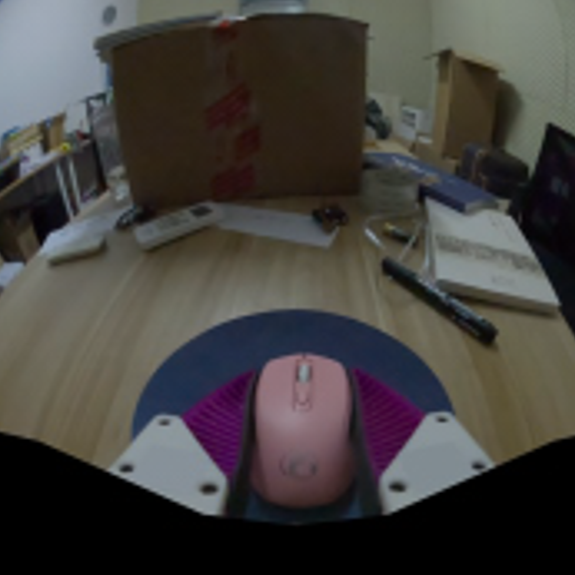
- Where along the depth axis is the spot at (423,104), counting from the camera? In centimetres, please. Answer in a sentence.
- In this image, the depth of the spot at (423,104) is roughly 275.8 centimetres.
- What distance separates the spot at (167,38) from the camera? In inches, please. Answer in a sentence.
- The spot at (167,38) has a depth from the camera of 11.0 inches.
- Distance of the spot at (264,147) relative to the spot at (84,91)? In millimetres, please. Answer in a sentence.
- The estimated distance from the spot at (264,147) to the spot at (84,91) is 3293 millimetres.
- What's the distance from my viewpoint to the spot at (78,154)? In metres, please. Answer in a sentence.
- From where the picture was taken, the spot at (78,154) is about 1.980 metres away.
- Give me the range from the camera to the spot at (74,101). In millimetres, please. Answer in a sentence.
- The spot at (74,101) sits 1896 millimetres from the camera.
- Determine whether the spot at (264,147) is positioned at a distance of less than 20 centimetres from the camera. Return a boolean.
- false
